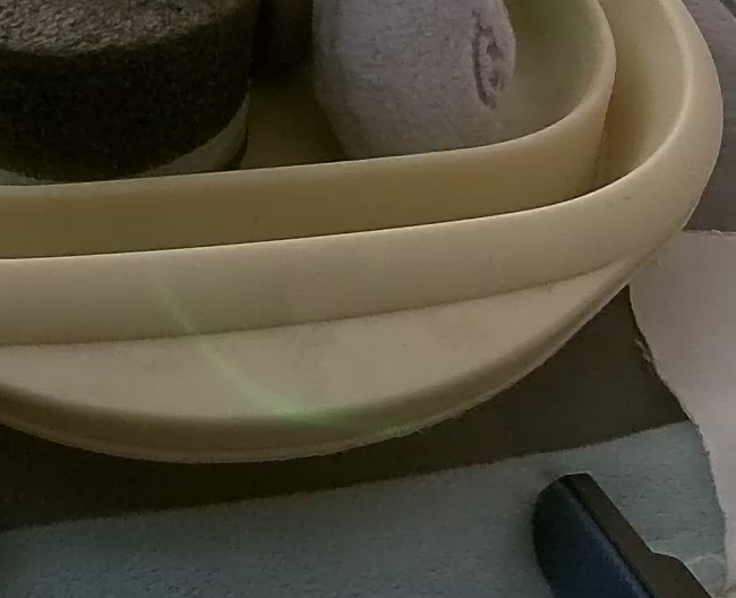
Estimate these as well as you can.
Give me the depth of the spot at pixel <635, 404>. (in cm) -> roughly 14.1 cm
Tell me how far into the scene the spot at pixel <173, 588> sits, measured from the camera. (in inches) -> roughly 4.2 in
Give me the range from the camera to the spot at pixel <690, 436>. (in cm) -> roughly 13.8 cm
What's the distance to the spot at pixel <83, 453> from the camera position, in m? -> roughly 0.117 m
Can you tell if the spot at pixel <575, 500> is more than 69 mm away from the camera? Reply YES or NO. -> YES
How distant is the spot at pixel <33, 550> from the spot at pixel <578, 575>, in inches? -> roughly 3.5 in
